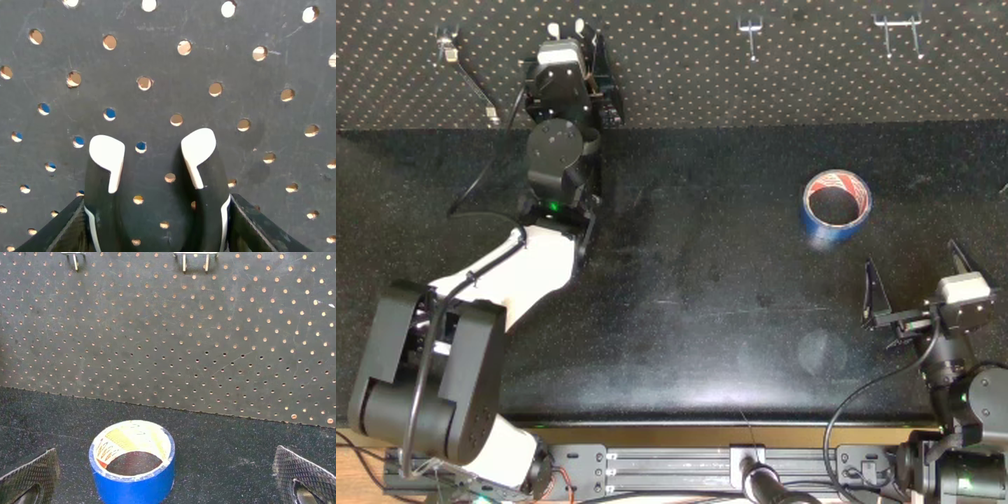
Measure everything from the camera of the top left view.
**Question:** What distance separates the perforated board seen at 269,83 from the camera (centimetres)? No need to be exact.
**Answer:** 8 cm

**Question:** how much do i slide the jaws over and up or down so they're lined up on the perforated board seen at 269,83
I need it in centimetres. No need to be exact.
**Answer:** right: 4 cm, then up: 5 cm

